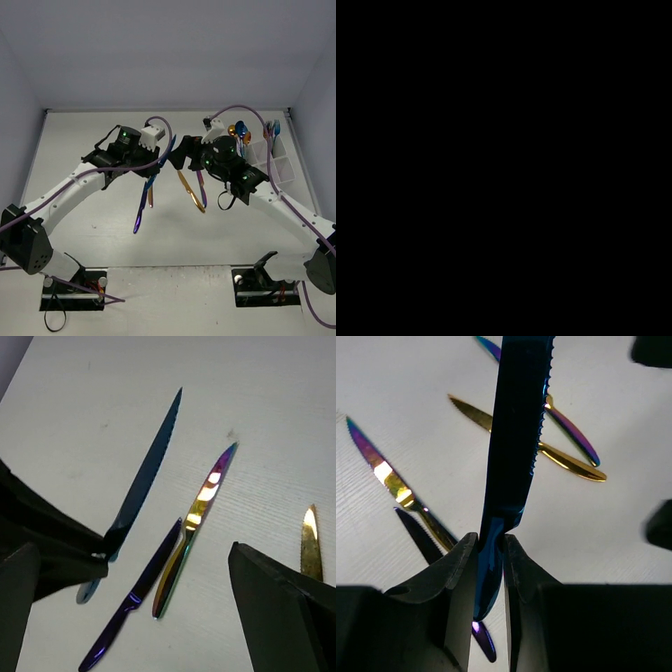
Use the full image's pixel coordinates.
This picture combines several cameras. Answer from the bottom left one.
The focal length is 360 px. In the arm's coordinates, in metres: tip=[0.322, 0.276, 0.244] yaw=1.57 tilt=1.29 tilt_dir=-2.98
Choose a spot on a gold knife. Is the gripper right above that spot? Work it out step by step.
Gold knife: pixel (310, 543)
Spot straight below the gripper: (258, 604)
Offset right in the image ≈ 0.055 m
Offset up in the image ≈ 0.053 m
Image right, in the arm's axes = (cos(yaw), sin(yaw)) = (cos(1.57), sin(1.57)) = (0.001, 1.000)
Image up, in the arm's axes = (-sin(yaw), cos(yaw)) = (-1.000, 0.001)
Move = offset right · image right + offset up · image up = 0.055 · (0.001, 1.000) + 0.053 · (-1.000, 0.001) = (-0.053, 0.055) m
Target = tip + move = (0.322, 0.276) + (-0.053, 0.055) = (0.269, 0.331) m
Distance to move = √((-0.053)² + 0.055²) = 0.076 m
Lined up (within 0.02 m)? 0.076 ≥ 0.02, so no
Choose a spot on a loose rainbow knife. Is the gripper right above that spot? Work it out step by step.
Loose rainbow knife: pixel (198, 521)
Spot straight below the gripper: (258, 604)
Offset right in the image ≈ -0.054 m
Offset up in the image ≈ 0.093 m
Image right, in the arm's axes = (cos(yaw), sin(yaw)) = (cos(1.57), sin(1.57)) = (0.001, 1.000)
Image up, in the arm's axes = (-sin(yaw), cos(yaw)) = (-1.000, 0.001)
Move = offset right · image right + offset up · image up = -0.054 · (0.001, 1.000) + 0.093 · (-1.000, 0.001) = (-0.093, -0.054) m
Target = tip + move = (0.322, 0.276) + (-0.093, -0.054) = (0.229, 0.222) m
Distance to move = √((-0.093)² + (-0.054)²) = 0.108 m
Lined up (within 0.02 m)? 0.108 ≥ 0.02, so no
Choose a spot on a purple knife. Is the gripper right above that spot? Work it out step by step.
Purple knife: pixel (135, 597)
Spot straight below the gripper: (258, 604)
Offset right in the image ≈ -0.136 m
Offset up in the image ≈ 0.016 m
Image right, in the arm's axes = (cos(yaw), sin(yaw)) = (cos(1.57), sin(1.57)) = (0.001, 1.000)
Image up, in the arm's axes = (-sin(yaw), cos(yaw)) = (-1.000, 0.001)
Move = offset right · image right + offset up · image up = -0.136 · (0.001, 1.000) + 0.016 · (-1.000, 0.001) = (-0.016, -0.136) m
Target = tip + move = (0.322, 0.276) + (-0.016, -0.136) = (0.306, 0.140) m
Distance to move = √((-0.016)² + (-0.136)²) = 0.137 m
Lined up (within 0.02 m)? 0.137 ≥ 0.02, so no
